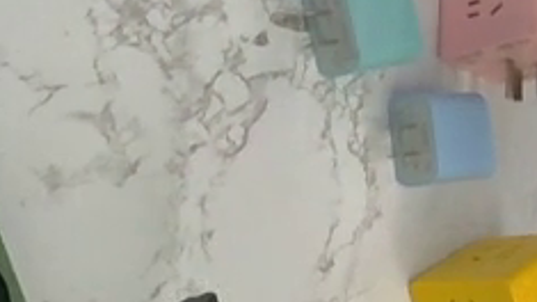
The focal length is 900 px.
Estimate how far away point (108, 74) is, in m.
0.317
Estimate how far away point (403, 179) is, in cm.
41.9
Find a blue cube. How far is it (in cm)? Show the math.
Position in the image: (439, 129)
Edge pixels: (391, 141), (491, 129)
Apparent size = sqrt((491 - 391)^2 + (141 - 129)^2) = 101 px
Physical size: about 4.9 cm
Depth = focal length * physical size / apparent size = 900 * 4.9 / 101 = 43.7 cm
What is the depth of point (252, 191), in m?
0.360
